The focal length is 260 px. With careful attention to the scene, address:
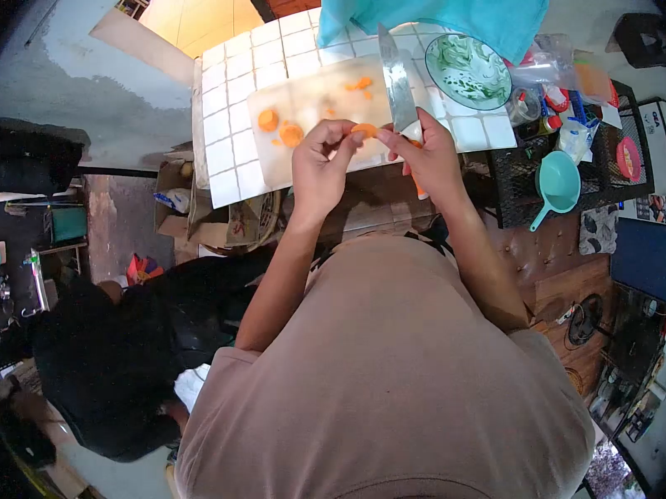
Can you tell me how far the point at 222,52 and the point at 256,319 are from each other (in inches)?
26.74

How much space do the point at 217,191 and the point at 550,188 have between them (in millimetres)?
898

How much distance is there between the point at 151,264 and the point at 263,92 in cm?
167.8

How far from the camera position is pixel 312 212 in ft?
1.041

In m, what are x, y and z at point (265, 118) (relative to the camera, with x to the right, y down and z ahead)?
(-0.148, -0.283, 0.487)

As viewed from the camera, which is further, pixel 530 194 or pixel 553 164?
pixel 530 194

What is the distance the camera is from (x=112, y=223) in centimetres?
166.9

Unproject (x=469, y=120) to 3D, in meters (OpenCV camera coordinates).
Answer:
(0.295, -0.282, 0.448)

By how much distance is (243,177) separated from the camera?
1.777 ft

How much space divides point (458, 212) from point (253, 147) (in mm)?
449

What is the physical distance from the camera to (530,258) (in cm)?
91.1

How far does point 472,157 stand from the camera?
1088mm

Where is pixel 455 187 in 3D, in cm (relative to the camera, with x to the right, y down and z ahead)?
(14.7, -7.5, 27.7)

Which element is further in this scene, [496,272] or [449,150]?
[496,272]

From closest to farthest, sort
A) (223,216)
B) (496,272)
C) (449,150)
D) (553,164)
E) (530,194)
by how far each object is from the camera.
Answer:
1. (449,150)
2. (496,272)
3. (553,164)
4. (530,194)
5. (223,216)

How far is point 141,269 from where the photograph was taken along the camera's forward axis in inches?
62.53

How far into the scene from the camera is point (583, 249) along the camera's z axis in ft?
2.610

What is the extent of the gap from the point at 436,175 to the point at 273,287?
10.16 inches

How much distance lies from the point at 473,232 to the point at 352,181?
1252 mm

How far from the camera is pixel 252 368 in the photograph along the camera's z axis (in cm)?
24.5

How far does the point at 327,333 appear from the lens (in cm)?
24.7

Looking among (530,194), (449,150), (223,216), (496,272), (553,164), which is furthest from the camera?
(223,216)
